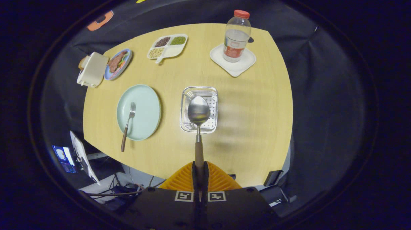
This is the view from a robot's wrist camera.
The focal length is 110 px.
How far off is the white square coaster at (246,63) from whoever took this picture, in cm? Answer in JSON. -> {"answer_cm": 29.3}
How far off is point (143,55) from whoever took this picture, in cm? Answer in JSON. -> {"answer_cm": 35.7}
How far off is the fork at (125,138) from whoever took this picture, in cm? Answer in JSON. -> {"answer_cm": 27.9}
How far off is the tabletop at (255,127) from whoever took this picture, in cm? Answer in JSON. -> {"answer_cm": 28.0}
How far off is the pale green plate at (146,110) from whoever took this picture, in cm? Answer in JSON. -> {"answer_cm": 31.4}
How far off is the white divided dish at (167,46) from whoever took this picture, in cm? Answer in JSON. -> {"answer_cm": 32.7}
